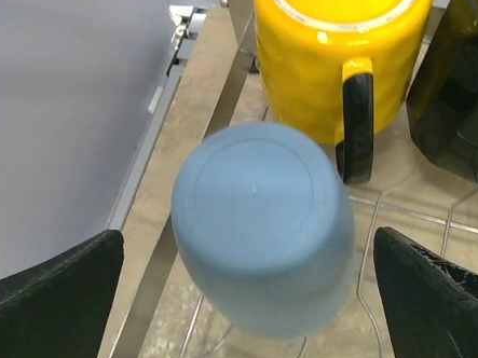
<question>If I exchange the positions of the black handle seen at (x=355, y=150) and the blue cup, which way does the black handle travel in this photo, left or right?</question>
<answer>left</answer>
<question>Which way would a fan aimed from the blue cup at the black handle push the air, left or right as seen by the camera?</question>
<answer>right</answer>
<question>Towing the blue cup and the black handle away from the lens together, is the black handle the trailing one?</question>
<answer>no</answer>
